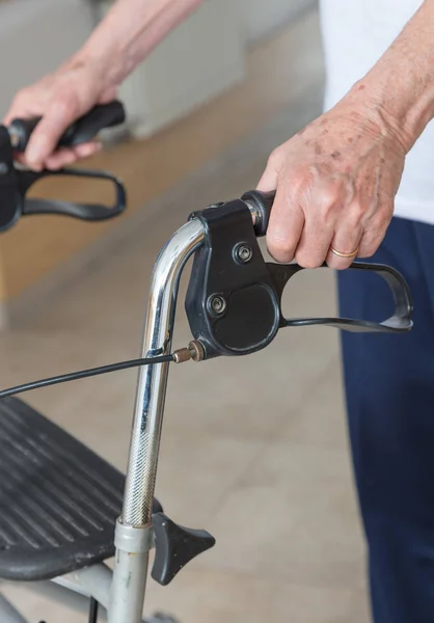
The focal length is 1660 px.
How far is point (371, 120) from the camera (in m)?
1.39
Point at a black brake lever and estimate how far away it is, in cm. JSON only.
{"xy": [259, 285], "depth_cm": 133.7}
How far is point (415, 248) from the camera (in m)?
1.81
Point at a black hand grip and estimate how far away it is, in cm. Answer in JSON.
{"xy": [74, 130], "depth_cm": 175.7}
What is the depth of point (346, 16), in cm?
173.6
